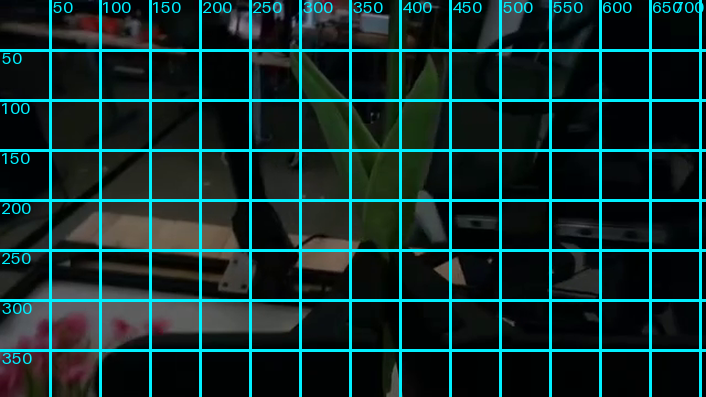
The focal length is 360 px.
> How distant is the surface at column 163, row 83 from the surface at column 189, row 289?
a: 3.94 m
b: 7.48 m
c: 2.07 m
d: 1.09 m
a
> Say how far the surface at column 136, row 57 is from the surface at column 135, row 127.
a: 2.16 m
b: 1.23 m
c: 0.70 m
b
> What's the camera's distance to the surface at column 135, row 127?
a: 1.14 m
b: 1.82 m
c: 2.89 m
c
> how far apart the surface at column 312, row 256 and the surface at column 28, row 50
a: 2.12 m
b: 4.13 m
b
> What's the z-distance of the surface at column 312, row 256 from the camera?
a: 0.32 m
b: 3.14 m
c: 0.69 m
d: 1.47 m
c
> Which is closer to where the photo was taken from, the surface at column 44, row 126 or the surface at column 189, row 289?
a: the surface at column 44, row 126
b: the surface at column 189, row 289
b
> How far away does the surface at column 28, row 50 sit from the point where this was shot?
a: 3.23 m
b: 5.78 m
a
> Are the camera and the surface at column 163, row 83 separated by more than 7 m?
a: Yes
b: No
b
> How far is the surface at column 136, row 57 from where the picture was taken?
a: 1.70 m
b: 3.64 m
b
